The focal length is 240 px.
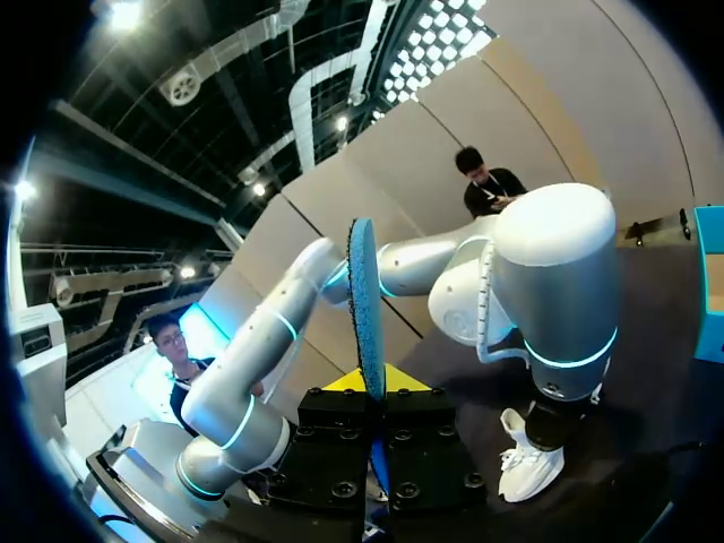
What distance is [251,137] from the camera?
4240mm

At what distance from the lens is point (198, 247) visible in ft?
16.137

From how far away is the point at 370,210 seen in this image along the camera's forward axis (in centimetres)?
179.9

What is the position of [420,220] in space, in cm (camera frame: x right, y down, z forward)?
(35.4, -49.0, 195.0)

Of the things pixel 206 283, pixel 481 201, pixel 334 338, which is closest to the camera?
pixel 481 201

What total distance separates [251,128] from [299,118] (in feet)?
3.773

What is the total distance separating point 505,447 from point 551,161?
238.8 cm

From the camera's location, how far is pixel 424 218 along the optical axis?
6.383 feet

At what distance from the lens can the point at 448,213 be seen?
1.928 meters

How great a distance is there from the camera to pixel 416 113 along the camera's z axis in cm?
167.9

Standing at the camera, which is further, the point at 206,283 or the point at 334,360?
the point at 206,283

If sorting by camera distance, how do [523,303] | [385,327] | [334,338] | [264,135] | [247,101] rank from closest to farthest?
[523,303]
[385,327]
[334,338]
[247,101]
[264,135]

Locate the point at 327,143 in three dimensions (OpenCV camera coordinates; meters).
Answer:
(-1.332, -3.545, 5.446)

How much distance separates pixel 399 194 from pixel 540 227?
1.892 m

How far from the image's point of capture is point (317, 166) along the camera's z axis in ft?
5.435

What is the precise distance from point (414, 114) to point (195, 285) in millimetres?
6266

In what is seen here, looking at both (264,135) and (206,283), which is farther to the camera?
(206,283)

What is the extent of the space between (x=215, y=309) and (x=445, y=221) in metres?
2.154

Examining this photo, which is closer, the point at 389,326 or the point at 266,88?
the point at 389,326

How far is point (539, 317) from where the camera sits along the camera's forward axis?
0.429ft

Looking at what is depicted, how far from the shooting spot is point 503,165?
69.09 inches

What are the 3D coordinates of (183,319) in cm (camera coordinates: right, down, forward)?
(-151.3, 32.3, 137.8)

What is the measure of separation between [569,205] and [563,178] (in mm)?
2506
